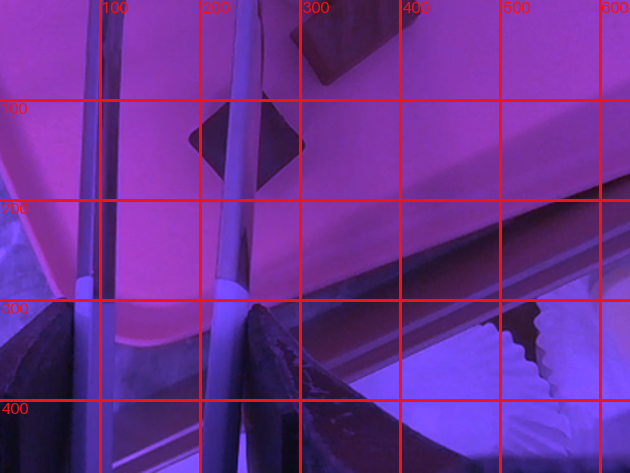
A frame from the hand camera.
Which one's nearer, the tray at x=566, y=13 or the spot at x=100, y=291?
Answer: spot at x=100, y=291
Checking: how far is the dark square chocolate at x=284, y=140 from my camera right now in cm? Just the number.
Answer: 22.0
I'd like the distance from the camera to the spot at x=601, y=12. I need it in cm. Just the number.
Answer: 23.9
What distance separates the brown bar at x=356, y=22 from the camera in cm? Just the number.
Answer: 22.1
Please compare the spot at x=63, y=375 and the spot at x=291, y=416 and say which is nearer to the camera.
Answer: spot at x=291, y=416
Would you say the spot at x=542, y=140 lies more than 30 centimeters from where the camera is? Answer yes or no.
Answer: no
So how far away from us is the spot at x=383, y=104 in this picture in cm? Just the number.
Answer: 23.7
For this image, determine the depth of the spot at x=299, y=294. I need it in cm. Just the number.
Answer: 23.5
